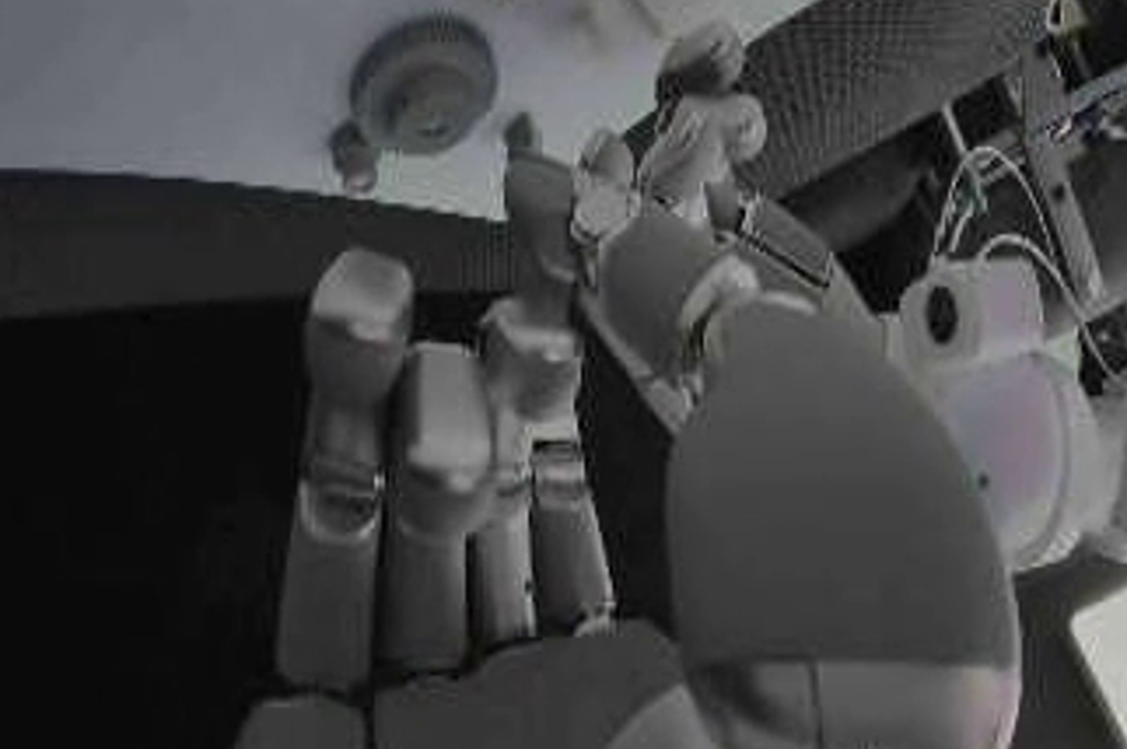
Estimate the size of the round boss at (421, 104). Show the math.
Physical span ~ 4.7 cm
Edge pixels: (421, 15), (421, 155)
Span in pixels = 155 - 15 = 140 px
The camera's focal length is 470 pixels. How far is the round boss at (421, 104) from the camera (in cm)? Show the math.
Depth = focal length * physical span / span in pixels = 470 * 4.7 / 140 = 15.8 cm
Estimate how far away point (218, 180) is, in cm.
15.7
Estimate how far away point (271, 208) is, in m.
0.196
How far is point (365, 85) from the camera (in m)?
0.150
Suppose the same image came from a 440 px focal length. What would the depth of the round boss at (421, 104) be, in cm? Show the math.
Depth = focal length * physical span / span in pixels = 440 * 4.7 / 140 = 14.8 cm
